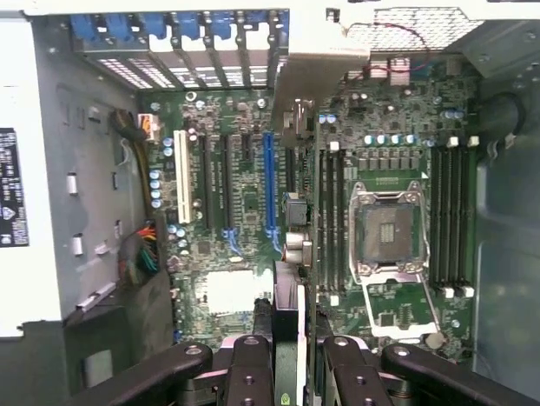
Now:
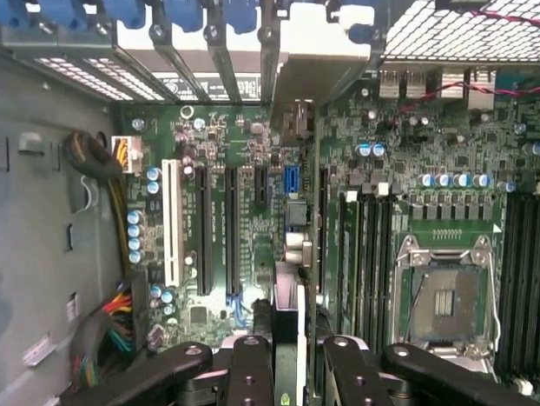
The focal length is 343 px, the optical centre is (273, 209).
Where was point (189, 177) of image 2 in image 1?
[194, 144]
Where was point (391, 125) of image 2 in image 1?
[338, 100]
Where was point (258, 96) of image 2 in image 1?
[242, 83]
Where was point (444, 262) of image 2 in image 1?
[385, 202]
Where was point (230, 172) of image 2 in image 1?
[223, 138]
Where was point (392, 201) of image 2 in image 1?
[343, 155]
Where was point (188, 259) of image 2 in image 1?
[196, 203]
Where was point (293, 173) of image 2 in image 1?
[269, 138]
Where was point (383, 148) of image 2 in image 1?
[335, 117]
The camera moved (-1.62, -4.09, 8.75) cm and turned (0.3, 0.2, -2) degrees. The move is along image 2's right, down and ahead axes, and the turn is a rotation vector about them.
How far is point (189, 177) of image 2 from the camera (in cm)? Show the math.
In image 1: (194, 144)
Lens distortion: small
Without the rotation = (194, 144) rotated by (-0.3, -0.2, 2) degrees = (195, 143)
Parallax in y = 143 - 177 = -34 px
Pixels from centre = 143 - 209 = -66 px
Depth = (focal length × move down - pixels from centre × move ahead) / parallax = (343 × (-4.09) - (-66) × 8.75) / (-34) = (-1402.87 - (-577.5)) / (-34) = -825.37 / (-34) = 24.3 cm
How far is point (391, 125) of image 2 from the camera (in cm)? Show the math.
In image 1: (338, 100)
Lens distortion: small
Without the rotation = (338, 100) rotated by (-0.3, -0.2, 2) degrees = (340, 104)
Parallax in x = 340 - 391 = -51 px
Pixels from centre = 340 - 273 = 67 px
Depth = (focal length × move right - pixels from centre × move ahead) / parallax = (343 × (-1.62) - 67 × 8.75) / (-51) = (-555.66 - 586.25) / (-51) = -1141.91 / (-51) = 22.4 cm
